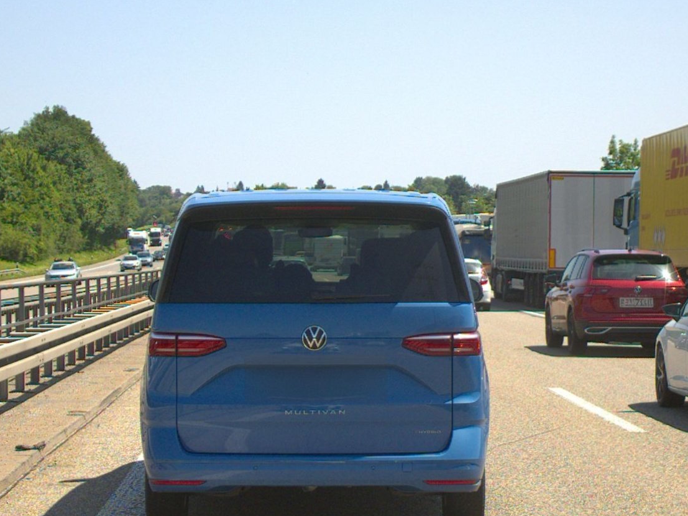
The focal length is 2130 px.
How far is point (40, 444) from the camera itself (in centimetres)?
1572

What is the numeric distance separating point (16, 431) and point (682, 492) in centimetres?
577

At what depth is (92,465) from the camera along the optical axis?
15.0m

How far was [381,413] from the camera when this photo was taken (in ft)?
35.6

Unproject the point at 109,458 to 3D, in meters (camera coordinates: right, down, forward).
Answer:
(-1.72, 1.46, 15.55)

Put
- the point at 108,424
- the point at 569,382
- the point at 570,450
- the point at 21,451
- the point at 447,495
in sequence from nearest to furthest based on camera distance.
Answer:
the point at 447,495, the point at 21,451, the point at 570,450, the point at 108,424, the point at 569,382

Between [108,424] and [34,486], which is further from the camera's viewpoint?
[108,424]

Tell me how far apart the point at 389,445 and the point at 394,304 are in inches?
29.6

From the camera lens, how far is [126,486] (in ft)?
45.3

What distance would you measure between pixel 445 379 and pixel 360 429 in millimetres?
510

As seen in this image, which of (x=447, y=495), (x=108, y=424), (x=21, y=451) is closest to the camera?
(x=447, y=495)

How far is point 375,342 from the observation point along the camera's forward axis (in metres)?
10.9

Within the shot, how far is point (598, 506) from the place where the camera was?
12848 mm

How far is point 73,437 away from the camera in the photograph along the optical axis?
1670cm

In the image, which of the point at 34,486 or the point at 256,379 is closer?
the point at 256,379

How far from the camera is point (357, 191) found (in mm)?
11419

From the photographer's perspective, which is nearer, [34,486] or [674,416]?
[34,486]

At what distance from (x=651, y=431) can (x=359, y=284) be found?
25.9 feet

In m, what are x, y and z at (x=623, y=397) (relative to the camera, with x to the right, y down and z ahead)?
(2.96, 1.47, 22.56)

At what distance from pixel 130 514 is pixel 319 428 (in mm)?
2088

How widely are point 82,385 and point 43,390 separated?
3.82ft

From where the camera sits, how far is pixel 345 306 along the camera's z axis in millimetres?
10835

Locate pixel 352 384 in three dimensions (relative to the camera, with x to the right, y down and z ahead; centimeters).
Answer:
(4, 65, 1092)
